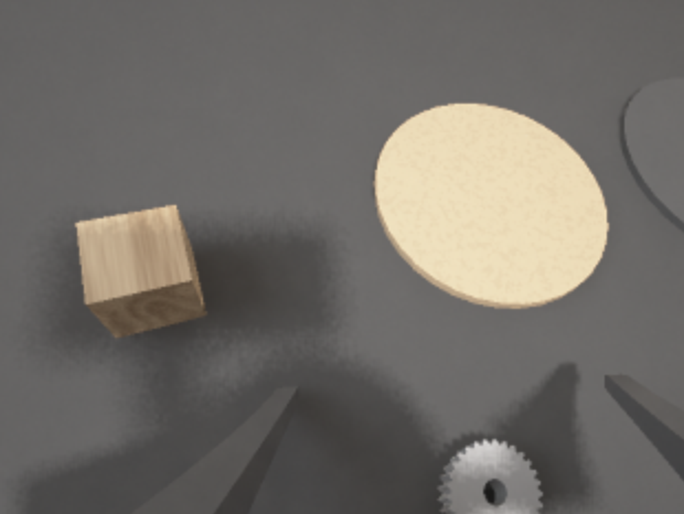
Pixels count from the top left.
> How much distance separates the camera from the gear seen at x=506, y=488? Answer in a sentence.
The depth is 13.1 centimetres.
> From the camera, how far is the block seen at x=140, y=270? Answer in a sentence.
It's 14.0 centimetres away.
> which of point x=548, y=80 and the coaster seen at x=490, y=206 does the camera see from farther away
Answer in a sentence.
That's point x=548, y=80.
> Of the two, point x=221, y=38 and point x=272, y=265, which is closest to the camera? Tell me briefly.
point x=272, y=265
> Check whether the distance from the camera to point x=279, y=296 exceeds 10 centimetres.
yes
> What depth does the camera see point x=486, y=384 at? Tell me briefly.
Depth: 15.4 centimetres.
> Which has more distance from the camera: point x=557, y=177 or point x=69, y=303? Answer in a sentence.
It would be point x=557, y=177.
> Kindly provide the distance between the block seen at x=140, y=270 and the coaster seen at x=490, y=206. Tell me briefly.
Approximately 11.7 centimetres.
